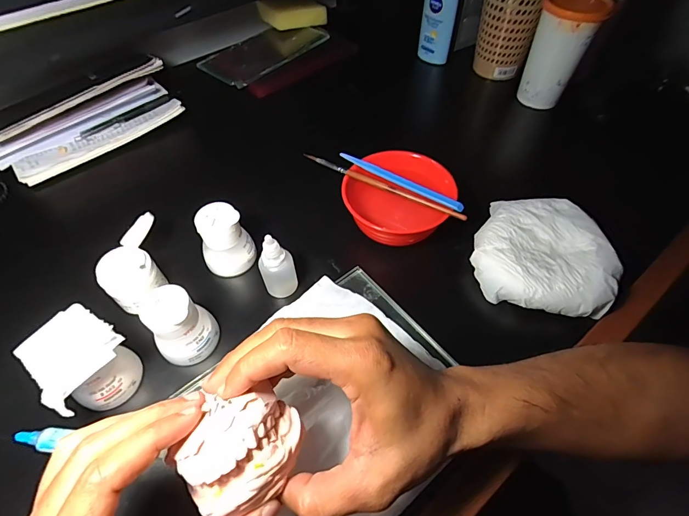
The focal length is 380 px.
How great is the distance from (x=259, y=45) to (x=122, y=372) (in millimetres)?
545

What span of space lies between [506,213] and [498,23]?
1.034 ft

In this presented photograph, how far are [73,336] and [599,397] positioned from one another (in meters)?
0.360

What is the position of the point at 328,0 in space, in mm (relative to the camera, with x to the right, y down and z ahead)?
(-30, -485, 719)

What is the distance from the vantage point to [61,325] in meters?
0.274

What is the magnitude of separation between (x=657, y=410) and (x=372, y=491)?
0.652ft

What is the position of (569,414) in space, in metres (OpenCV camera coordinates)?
(0.140, 0.098, 0.237)

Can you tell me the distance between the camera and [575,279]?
327mm

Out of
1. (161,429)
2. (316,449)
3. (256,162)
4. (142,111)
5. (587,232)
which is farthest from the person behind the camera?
(256,162)

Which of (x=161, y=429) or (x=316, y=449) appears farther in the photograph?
(x=316, y=449)

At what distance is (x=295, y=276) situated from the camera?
0.370 metres

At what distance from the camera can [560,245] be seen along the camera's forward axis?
0.355 m

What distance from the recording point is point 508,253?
0.347m

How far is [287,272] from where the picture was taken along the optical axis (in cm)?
36.2

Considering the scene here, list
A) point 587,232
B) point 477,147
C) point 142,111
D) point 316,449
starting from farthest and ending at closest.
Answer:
point 477,147 > point 142,111 > point 587,232 > point 316,449

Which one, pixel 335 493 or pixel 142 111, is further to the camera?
pixel 142 111

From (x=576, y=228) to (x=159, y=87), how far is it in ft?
1.833

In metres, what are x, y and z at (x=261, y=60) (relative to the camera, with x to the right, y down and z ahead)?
(-0.128, -0.306, 0.590)

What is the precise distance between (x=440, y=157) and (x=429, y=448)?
1.951ft

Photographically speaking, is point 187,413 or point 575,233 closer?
point 187,413

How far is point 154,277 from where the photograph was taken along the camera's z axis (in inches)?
13.45

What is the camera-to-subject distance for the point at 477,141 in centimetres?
65.9

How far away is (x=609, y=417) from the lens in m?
0.245
